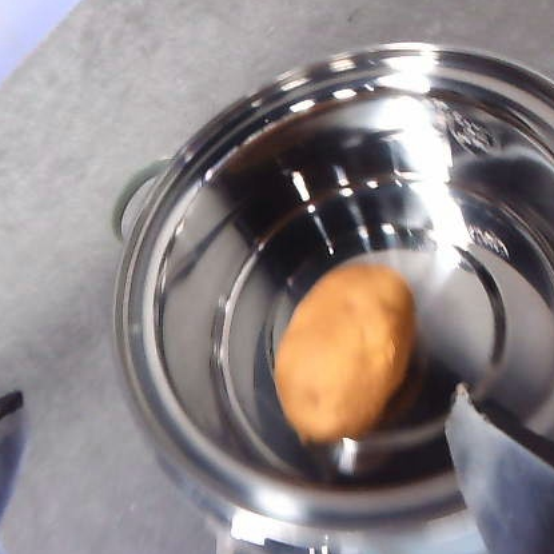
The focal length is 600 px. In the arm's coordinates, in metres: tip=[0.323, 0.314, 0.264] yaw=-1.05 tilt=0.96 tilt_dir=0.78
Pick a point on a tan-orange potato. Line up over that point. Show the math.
Tan-orange potato: at (349, 351)
Going straight down, the gripper lands at: (337, 510)
Gap right in the picture ≈ 0.007 m
Gap up in the picture ≈ 0.074 m
Picture right, in the arm's axes = (cos(yaw), sin(yaw)) = (cos(-1.05), sin(-1.05)) = (0.498, -0.867)
Picture up, in the arm's axes = (-sin(yaw), cos(yaw)) = (0.867, 0.498)
Move = gap right × picture right + gap up × picture up = 0.007 × (0.498, -0.867) + 0.074 × (0.867, 0.498) = (0.068, 0.031) m
New position = tip + move = (0.323, 0.314) + (0.068, 0.031) = (0.391, 0.345) m
Distance to move = √(0.068² + 0.031²) = 0.075 m
Lined up to begin with (within 0.02 m)? 0.075 ≥ 0.02, so no
